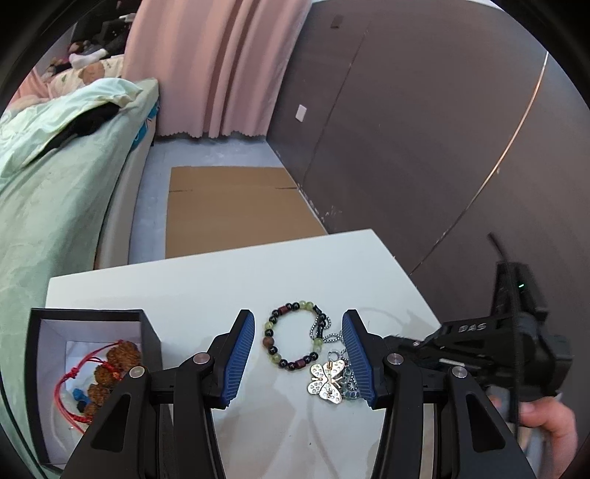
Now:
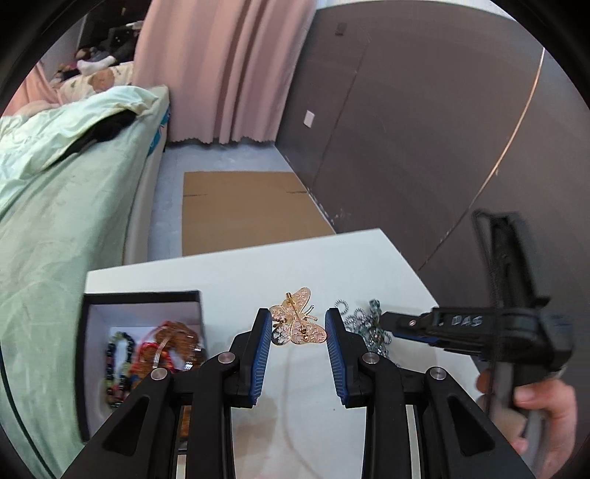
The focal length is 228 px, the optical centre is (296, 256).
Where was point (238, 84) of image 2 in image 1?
[229, 78]
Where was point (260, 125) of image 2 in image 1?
[251, 119]
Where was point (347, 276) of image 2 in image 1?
[330, 286]
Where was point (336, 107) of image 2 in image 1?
[328, 102]
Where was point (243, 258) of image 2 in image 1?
[210, 264]
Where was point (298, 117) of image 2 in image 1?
[290, 112]
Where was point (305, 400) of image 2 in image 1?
[276, 433]
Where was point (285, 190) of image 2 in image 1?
[275, 186]
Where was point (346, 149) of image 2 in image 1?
[338, 145]
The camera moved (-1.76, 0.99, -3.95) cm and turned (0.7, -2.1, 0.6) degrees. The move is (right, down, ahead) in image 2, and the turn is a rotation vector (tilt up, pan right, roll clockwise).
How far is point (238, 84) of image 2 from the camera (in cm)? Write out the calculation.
Same point in image 1: (229, 78)
Lens distortion: too large to triangulate
Depth ≈ 105.8 cm
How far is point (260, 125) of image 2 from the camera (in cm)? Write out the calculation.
Same point in image 1: (251, 119)
Lens distortion: too large to triangulate
Depth ≈ 136.9 cm
